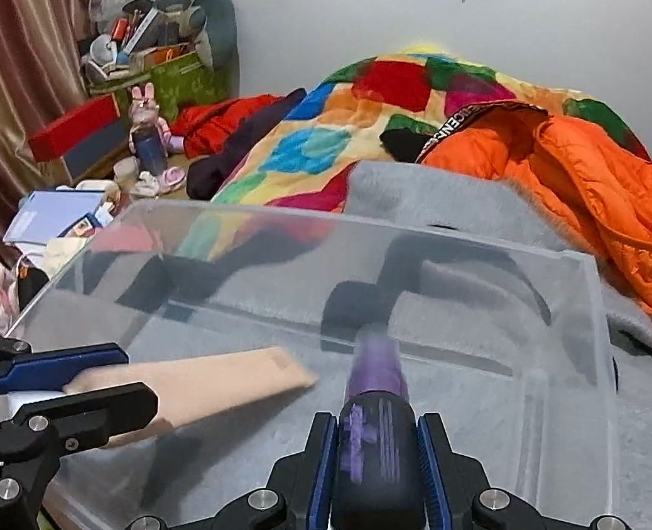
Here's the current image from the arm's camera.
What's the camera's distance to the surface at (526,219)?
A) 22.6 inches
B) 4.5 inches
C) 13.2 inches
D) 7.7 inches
C)
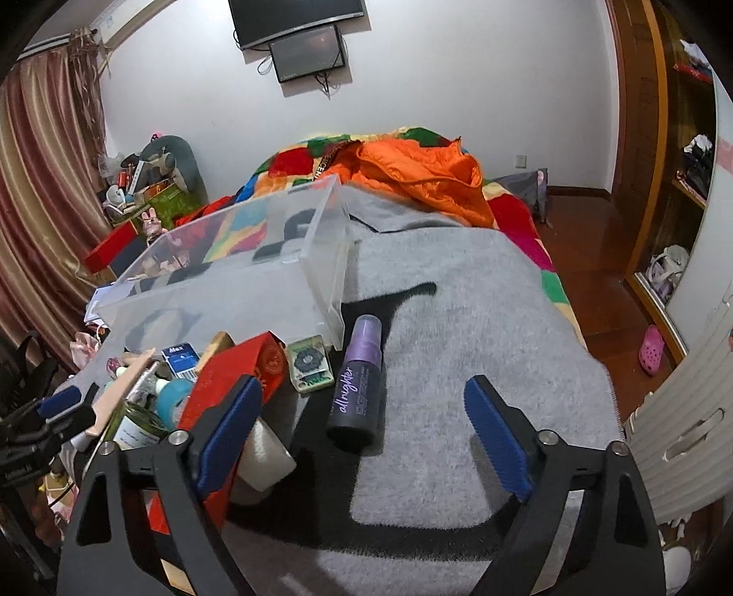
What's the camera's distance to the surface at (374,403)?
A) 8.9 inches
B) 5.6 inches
B)
